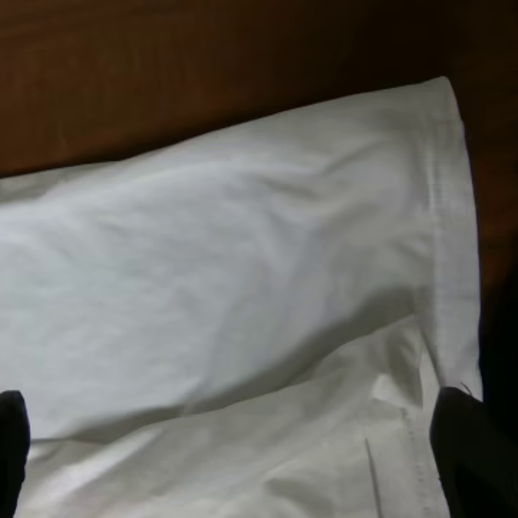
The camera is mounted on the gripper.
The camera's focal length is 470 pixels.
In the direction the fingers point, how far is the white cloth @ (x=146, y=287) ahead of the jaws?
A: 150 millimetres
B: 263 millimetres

A

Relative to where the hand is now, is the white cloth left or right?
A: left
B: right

A

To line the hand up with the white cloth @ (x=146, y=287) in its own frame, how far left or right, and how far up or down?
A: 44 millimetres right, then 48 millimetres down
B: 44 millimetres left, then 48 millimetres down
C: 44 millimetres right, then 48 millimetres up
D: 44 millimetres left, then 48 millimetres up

B

